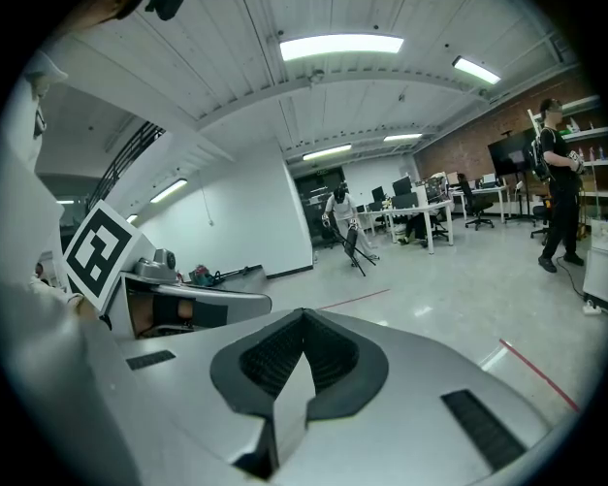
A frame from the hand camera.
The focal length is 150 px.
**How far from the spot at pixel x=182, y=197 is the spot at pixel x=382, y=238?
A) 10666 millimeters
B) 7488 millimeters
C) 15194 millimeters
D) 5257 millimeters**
D)

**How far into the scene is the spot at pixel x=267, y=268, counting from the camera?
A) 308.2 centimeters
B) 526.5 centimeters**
A)

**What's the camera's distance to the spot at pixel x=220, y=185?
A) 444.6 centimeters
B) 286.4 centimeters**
B)

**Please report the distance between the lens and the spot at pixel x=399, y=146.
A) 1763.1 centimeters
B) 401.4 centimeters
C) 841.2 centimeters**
B)

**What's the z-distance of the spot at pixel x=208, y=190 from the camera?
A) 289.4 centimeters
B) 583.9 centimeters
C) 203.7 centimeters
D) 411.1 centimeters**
A)

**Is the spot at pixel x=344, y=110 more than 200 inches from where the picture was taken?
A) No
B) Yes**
A)

